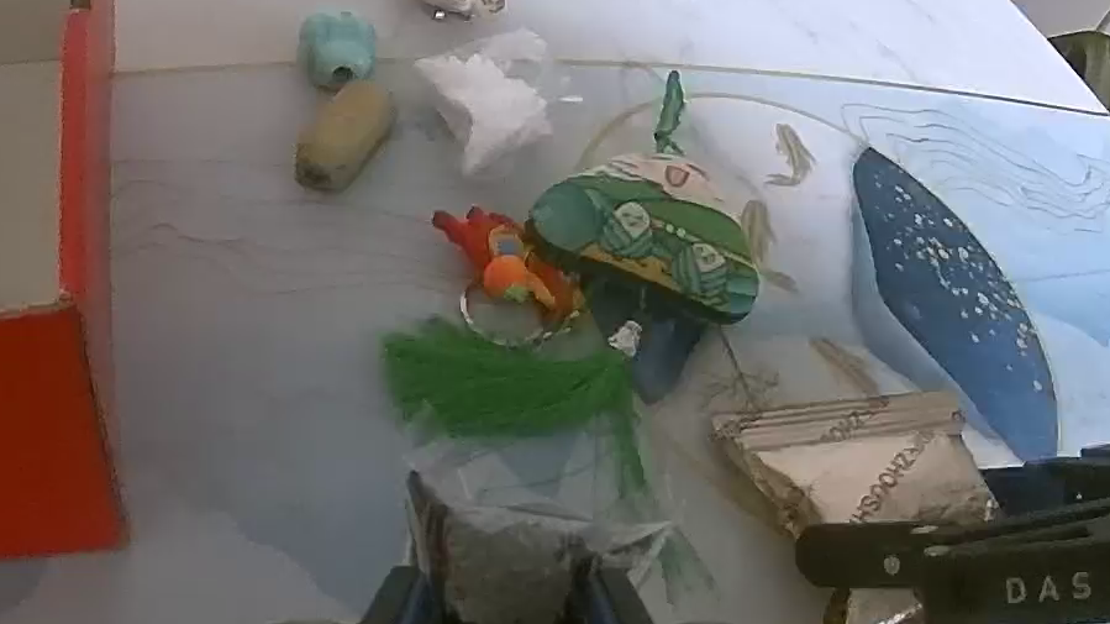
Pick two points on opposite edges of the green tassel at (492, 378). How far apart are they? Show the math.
Physical size ≈ 8.0 cm
Endpoints: (383, 344), (636, 424)
Size in the image = √((636 − 383)² + (424 − 344)²) = 265 px
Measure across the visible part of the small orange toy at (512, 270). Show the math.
Physical size ≈ 4.4 cm
Endpoints: (464, 219), (559, 319)
Size in the image = √((559 − 464)² + (319 − 219)²) = 138 px
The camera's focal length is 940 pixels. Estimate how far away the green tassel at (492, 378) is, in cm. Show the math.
Depth = focal length × physical size / size in the image = 940 × 8.0 / 265 = 28.4 cm
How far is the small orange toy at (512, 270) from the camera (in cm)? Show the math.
Depth = focal length × physical size / size in the image = 940 × 4.4 / 138 = 30.0 cm
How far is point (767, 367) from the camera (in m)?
0.319
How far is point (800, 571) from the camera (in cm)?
25.7
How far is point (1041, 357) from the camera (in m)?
0.376
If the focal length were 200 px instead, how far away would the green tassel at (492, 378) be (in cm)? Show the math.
Depth = focal length × physical size / size in the image = 200 × 8.0 / 265 = 6.0 cm
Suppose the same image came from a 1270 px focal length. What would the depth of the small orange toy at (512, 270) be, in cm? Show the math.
Depth = focal length × physical size / size in the image = 1270 × 4.4 / 138 = 40.5 cm
